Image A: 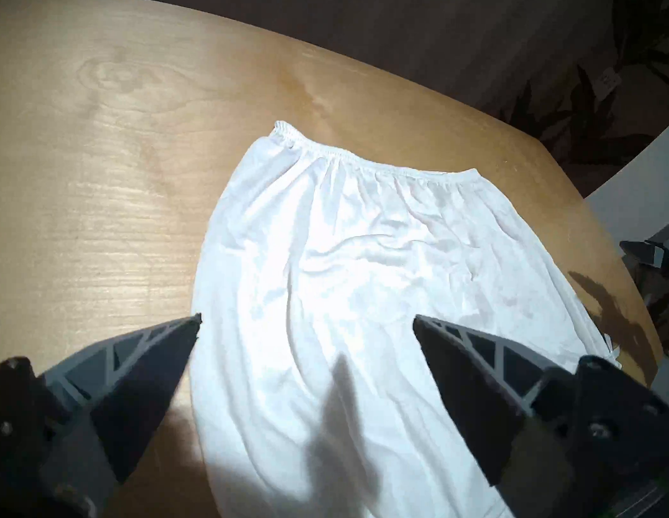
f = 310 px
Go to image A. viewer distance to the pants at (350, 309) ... 7.9 inches
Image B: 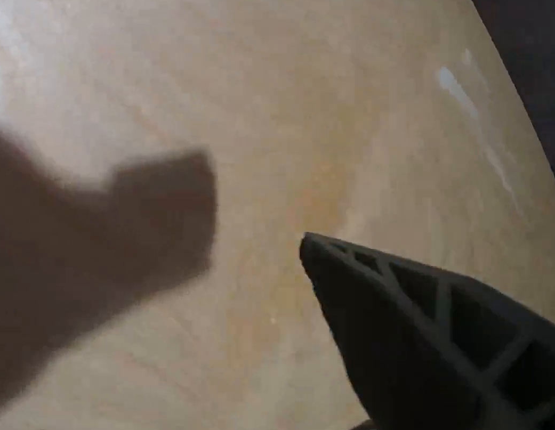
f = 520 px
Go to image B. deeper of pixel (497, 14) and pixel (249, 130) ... Pixel (497, 14)
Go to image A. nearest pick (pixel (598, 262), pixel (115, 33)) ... Pixel (115, 33)
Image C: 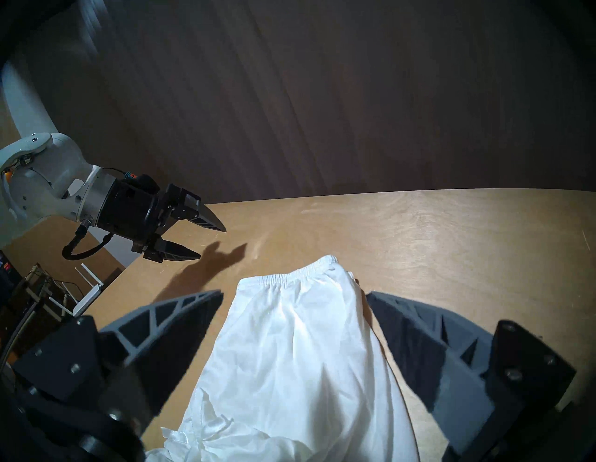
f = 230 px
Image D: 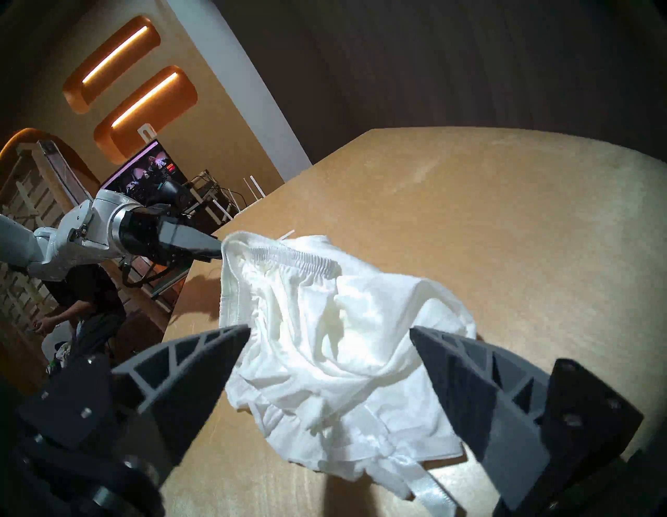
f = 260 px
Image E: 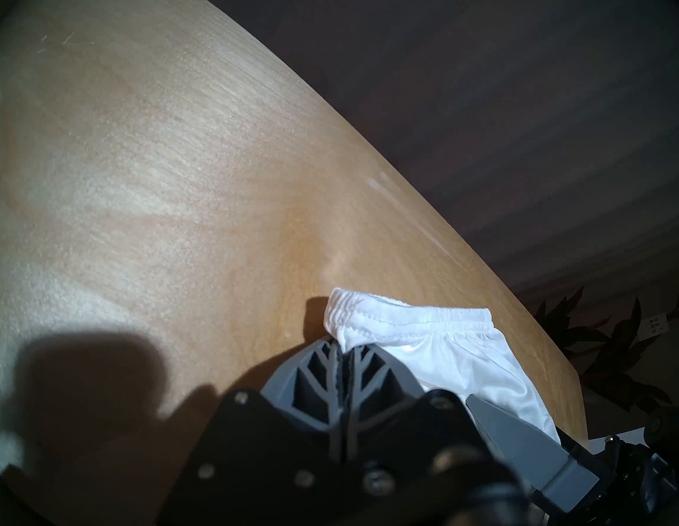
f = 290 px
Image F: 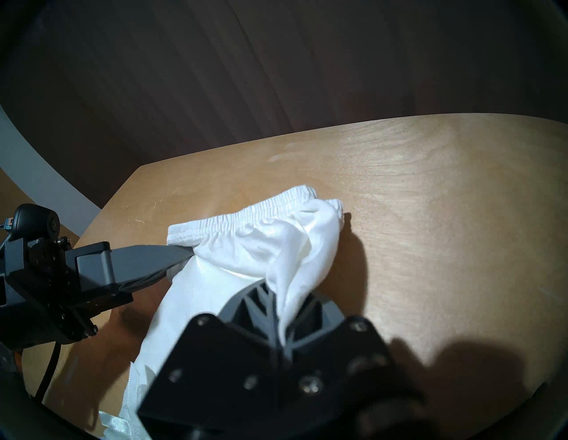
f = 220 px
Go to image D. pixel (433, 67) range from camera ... 39.0 inches
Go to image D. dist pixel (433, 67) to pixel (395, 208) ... 43.1 inches
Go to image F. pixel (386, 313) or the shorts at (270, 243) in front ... Pixel (386, 313)
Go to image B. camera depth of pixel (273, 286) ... 7.6 inches
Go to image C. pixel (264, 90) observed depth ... 36.2 inches
